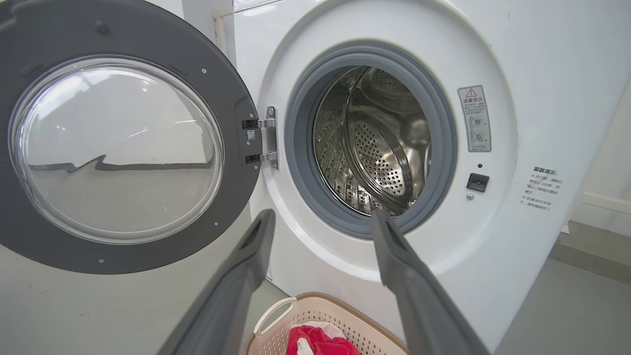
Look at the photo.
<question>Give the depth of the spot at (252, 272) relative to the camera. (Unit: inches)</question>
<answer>3.2 inches</answer>
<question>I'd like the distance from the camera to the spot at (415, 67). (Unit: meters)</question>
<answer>0.330 meters</answer>
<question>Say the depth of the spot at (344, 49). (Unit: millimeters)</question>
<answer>388 millimeters</answer>
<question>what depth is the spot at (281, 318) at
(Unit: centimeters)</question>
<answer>53.3 centimeters</answer>
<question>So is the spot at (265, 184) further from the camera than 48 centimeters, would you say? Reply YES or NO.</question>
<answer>YES</answer>
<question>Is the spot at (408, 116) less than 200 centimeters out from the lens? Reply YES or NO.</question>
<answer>YES</answer>
